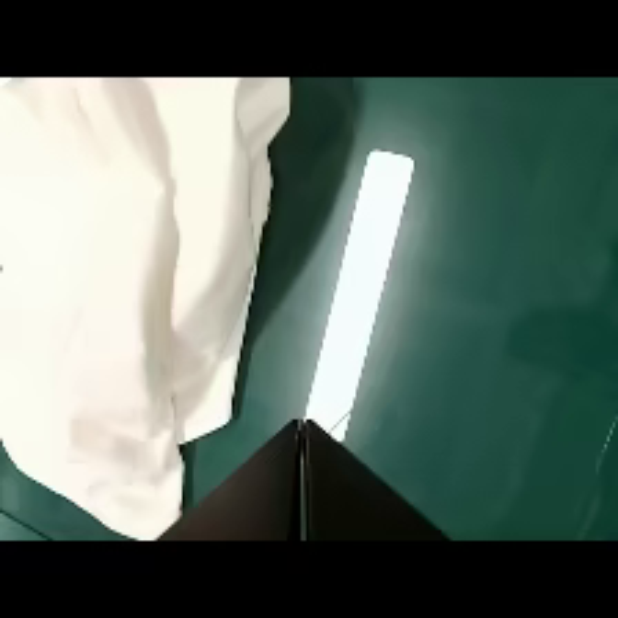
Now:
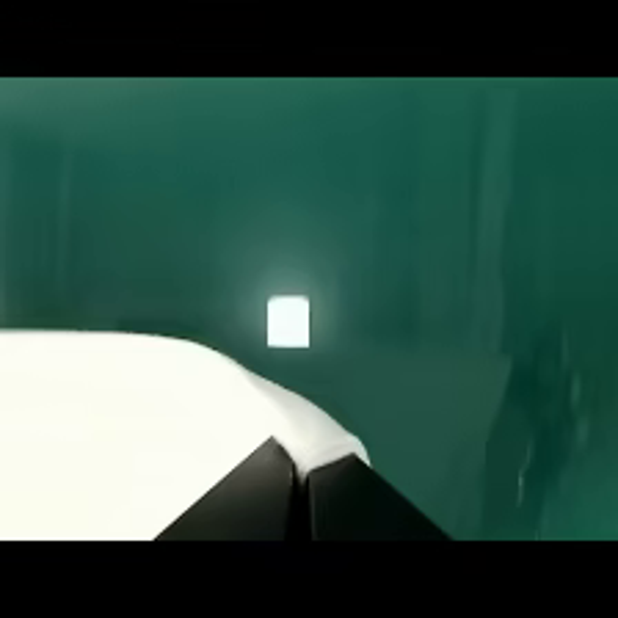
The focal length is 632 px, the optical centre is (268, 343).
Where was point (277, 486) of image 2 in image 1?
on the gripper
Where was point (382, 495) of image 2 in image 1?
on the gripper
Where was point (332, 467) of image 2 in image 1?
on the gripper
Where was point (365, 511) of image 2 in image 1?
on the gripper
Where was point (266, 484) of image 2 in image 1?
on the gripper
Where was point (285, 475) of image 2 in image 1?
on the gripper
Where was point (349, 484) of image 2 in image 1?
on the gripper
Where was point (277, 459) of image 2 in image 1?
on the gripper
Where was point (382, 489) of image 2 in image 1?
on the gripper
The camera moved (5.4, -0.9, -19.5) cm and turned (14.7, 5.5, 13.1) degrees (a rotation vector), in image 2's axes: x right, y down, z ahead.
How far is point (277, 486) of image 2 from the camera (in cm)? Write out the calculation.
Same point in image 1: it moves with the camera, so can't triangulate
Depth by eye: about 12.5 cm
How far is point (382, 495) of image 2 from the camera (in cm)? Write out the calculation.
Same point in image 1: it moves with the camera, so can't triangulate
Depth by eye: about 11.8 cm
